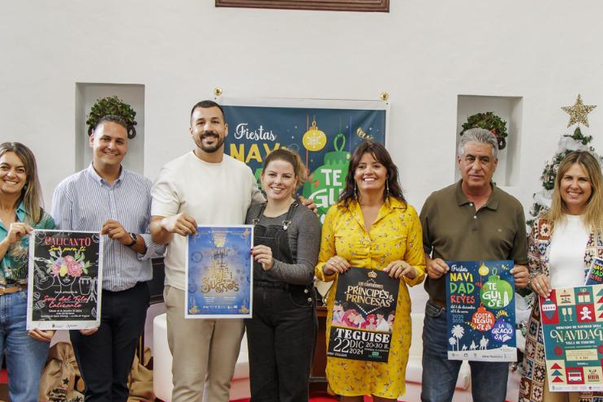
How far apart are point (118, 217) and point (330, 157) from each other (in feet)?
8.73

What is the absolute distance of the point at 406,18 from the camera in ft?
19.7

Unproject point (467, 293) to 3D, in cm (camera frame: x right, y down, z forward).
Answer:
(71, 40, 329)

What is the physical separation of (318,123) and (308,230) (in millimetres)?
2629

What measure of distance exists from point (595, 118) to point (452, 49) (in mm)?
1271

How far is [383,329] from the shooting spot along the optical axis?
326 cm

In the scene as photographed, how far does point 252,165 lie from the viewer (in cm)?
602

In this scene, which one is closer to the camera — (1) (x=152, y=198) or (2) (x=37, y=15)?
(1) (x=152, y=198)

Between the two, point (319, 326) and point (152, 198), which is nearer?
point (152, 198)

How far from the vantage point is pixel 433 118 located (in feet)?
19.8

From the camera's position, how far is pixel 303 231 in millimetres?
3459

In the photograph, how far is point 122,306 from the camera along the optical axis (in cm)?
357

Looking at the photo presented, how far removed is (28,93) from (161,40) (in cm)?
107

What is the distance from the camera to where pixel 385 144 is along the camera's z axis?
5973 millimetres

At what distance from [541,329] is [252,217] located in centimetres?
138

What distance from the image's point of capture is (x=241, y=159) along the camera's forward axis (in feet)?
19.8

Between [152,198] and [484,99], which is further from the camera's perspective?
[484,99]

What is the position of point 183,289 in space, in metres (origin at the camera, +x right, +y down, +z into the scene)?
(-0.54, 0.41, 3.61)

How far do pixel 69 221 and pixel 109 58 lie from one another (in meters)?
2.71

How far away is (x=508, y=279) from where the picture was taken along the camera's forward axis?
3.27m

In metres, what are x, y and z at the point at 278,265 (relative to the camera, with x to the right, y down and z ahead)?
(-0.10, 0.29, 3.42)
